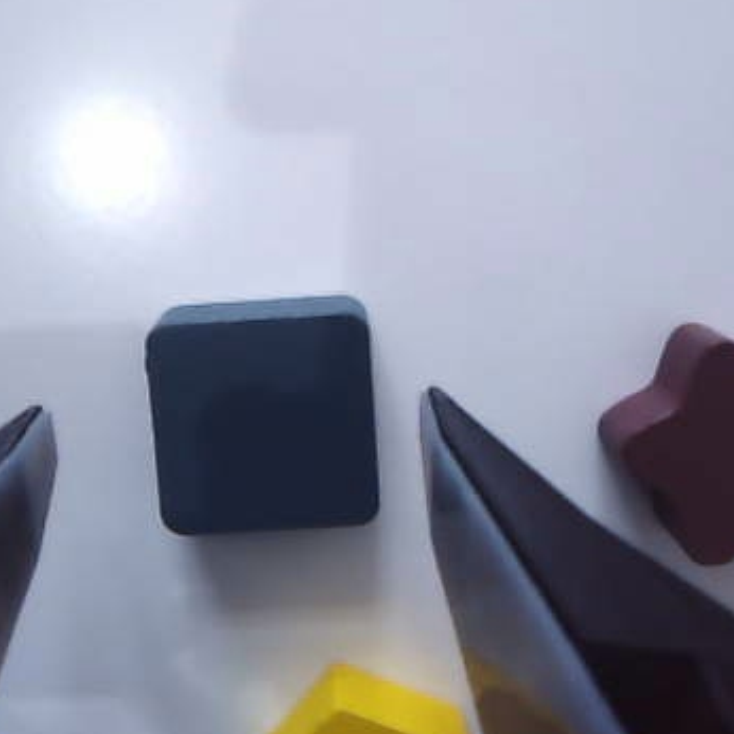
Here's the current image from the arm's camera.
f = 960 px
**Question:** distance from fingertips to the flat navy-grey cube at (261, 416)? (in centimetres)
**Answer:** 0.4

